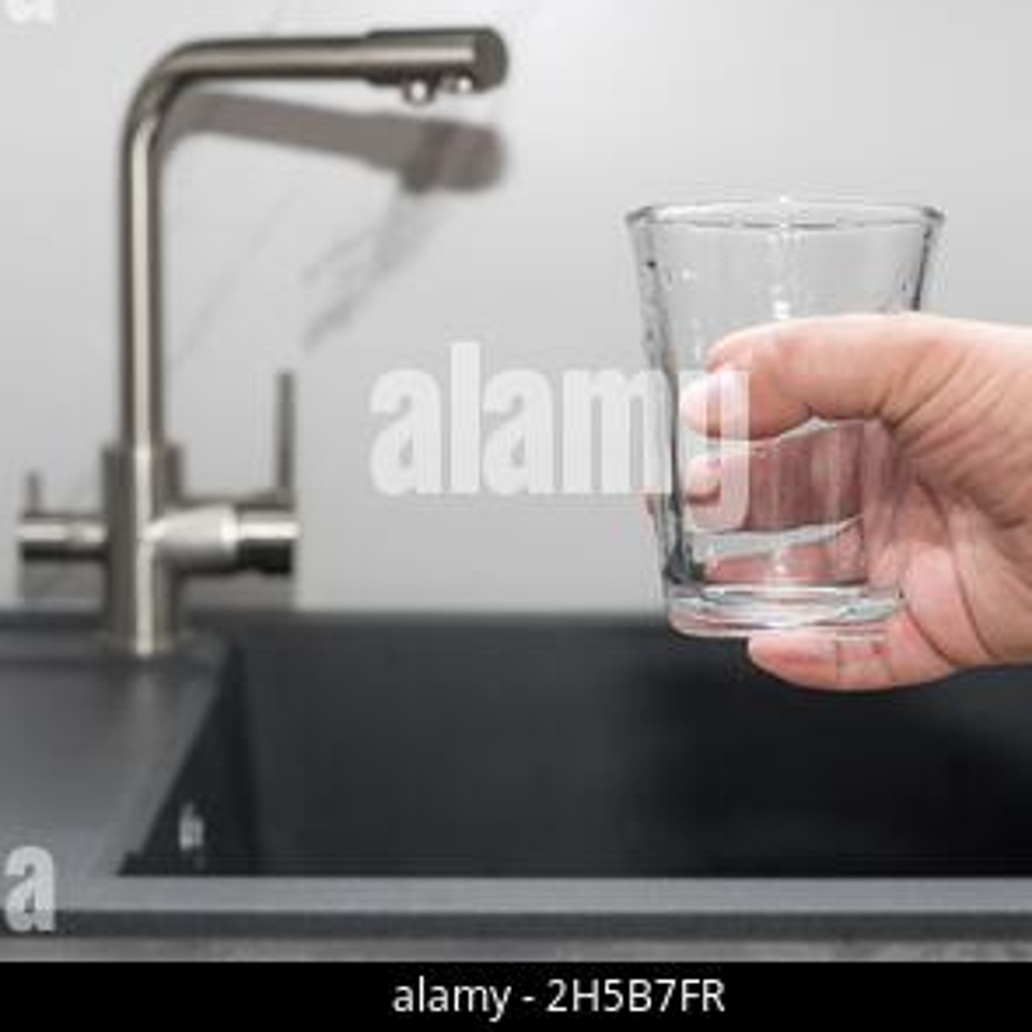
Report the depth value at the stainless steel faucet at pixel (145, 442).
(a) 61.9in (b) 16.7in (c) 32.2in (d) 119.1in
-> (a) 61.9in
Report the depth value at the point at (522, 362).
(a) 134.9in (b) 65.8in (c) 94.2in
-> (b) 65.8in
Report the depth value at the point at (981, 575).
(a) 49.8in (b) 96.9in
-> (a) 49.8in
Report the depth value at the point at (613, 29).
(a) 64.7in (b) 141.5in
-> (a) 64.7in
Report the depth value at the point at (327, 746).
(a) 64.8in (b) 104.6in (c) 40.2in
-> (a) 64.8in
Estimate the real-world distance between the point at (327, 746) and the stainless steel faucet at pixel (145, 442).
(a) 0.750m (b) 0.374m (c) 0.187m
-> (c) 0.187m
